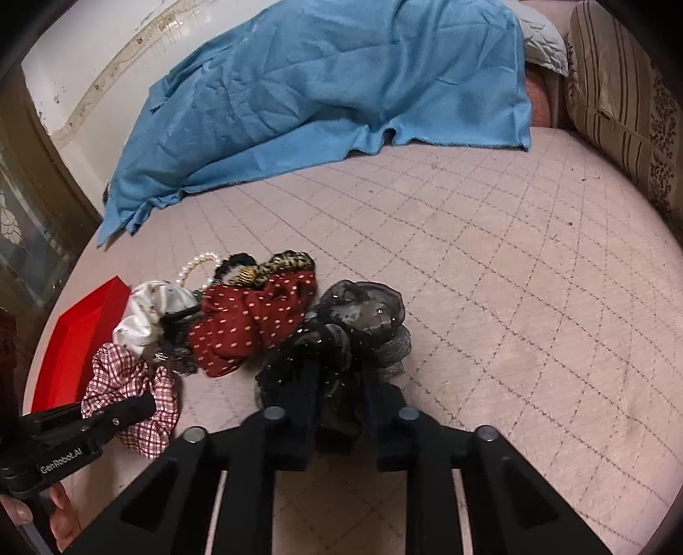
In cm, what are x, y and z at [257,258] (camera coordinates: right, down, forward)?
(-7.8, -3.6, 24.6)

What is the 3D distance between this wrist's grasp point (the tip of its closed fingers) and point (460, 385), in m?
0.07

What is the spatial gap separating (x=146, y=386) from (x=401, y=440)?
0.18 metres

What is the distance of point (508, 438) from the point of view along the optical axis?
0.333ft

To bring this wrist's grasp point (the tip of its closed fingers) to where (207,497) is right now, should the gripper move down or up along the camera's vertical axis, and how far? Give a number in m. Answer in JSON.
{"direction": "down", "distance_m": 0.019}

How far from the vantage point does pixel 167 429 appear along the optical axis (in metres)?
0.15

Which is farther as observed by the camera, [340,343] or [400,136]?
[400,136]

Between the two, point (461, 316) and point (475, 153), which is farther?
point (475, 153)

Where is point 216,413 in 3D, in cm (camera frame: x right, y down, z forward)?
(-8.5, 8.4, 15.7)

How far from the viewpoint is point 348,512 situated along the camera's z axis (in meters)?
0.10

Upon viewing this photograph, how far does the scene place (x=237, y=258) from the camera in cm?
24.4

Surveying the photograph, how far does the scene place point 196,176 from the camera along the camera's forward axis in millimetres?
432

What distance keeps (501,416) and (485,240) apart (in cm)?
13.5

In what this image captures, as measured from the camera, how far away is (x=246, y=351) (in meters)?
0.12

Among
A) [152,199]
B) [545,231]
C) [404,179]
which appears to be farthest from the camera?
[152,199]

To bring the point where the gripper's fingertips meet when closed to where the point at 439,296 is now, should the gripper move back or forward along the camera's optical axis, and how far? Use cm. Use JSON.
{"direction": "forward", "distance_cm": 3.8}

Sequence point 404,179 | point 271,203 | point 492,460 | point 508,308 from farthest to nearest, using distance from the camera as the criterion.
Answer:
1. point 271,203
2. point 404,179
3. point 508,308
4. point 492,460

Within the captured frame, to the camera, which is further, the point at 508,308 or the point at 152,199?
the point at 152,199

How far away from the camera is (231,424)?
0.492ft

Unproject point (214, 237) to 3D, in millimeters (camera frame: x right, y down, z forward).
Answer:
(-154, -72, 298)

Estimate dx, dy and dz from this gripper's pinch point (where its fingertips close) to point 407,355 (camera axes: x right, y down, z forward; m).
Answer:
(0.037, -0.003, 0.007)

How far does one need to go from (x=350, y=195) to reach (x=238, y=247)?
5.22 inches

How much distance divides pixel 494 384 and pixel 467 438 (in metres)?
0.08

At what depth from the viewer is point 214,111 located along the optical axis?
334mm

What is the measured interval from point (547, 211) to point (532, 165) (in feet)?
0.33

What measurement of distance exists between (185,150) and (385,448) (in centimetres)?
54.6

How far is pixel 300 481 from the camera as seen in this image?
11.8 centimetres
